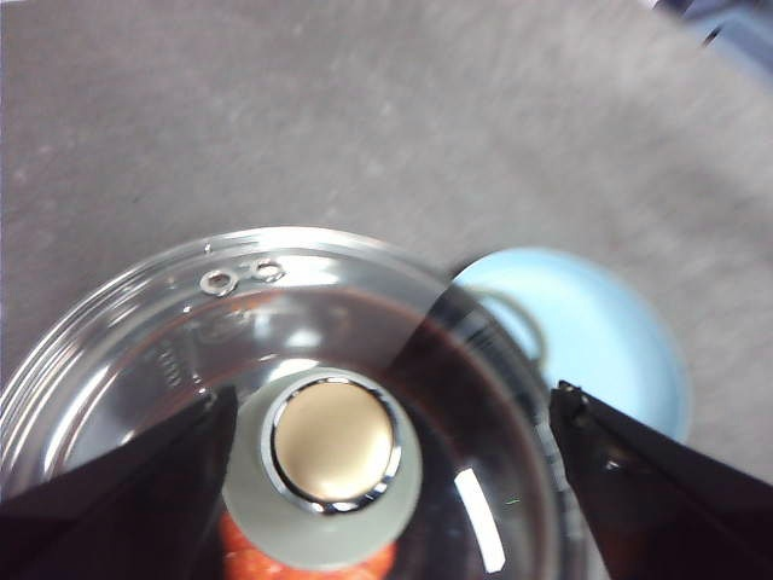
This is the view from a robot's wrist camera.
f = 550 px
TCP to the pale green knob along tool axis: 1.2 inches
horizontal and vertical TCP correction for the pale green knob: left by 0.8 inches and down by 1.6 inches
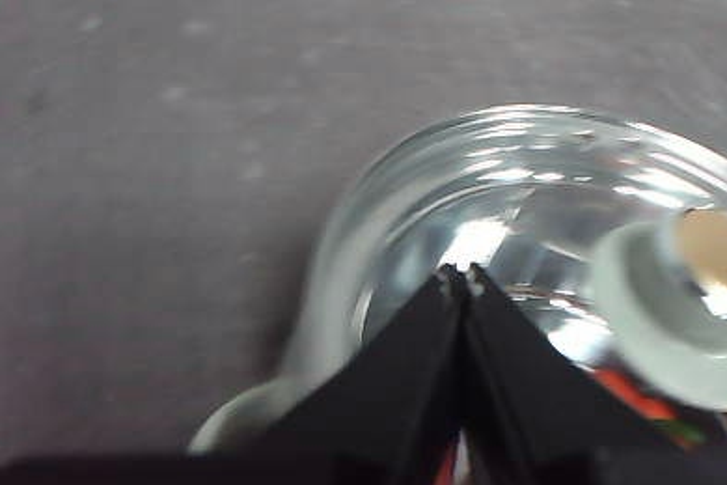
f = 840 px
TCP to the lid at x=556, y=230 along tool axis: 8.9 inches
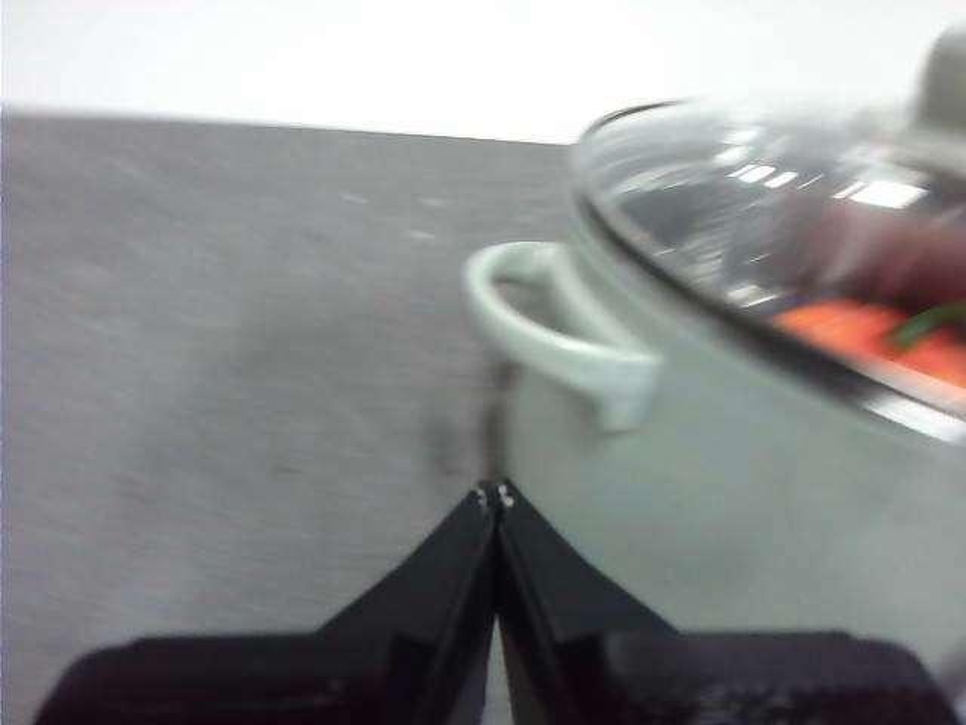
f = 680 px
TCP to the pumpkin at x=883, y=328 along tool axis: 7.2 inches
